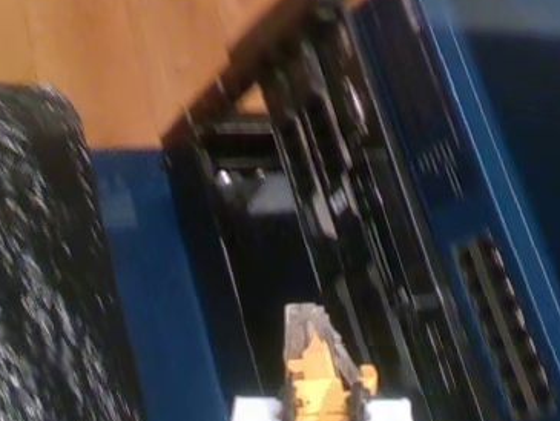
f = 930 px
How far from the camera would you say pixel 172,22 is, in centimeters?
~185.4 centimeters.
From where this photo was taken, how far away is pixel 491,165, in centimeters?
~43.0 centimeters.
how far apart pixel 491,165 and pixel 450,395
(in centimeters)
~11.2 centimeters.
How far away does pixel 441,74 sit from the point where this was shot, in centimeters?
~44.2 centimeters.
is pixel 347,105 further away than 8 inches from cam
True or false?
True.
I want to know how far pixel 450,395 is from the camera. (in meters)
~0.444 meters.
